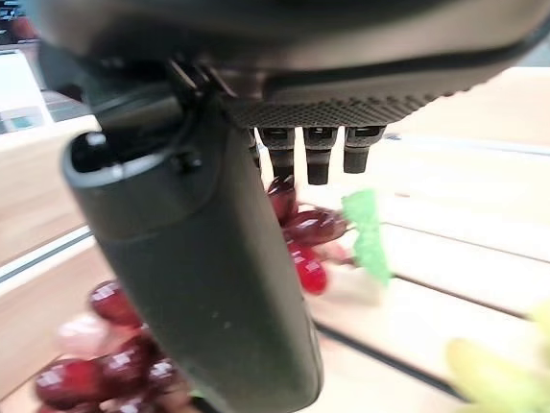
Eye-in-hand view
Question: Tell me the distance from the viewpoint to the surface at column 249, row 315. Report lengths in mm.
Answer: 71 millimeters.

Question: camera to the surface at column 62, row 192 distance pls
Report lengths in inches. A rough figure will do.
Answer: 7 inches.

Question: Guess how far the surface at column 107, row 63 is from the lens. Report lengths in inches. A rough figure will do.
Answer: 2 inches.

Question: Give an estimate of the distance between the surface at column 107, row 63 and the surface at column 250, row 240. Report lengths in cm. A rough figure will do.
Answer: 4 centimeters.

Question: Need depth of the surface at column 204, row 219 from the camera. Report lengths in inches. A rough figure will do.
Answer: 2 inches.

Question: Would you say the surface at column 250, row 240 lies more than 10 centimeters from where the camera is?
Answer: Nope.

